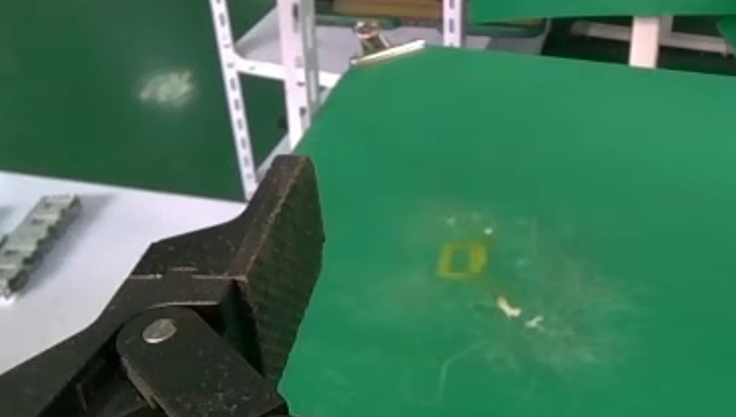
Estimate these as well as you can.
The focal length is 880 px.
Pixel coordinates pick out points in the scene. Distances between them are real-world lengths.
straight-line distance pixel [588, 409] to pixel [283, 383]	0.17 m
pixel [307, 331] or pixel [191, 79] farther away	pixel [191, 79]
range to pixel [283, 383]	0.53 m
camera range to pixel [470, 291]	0.57 m
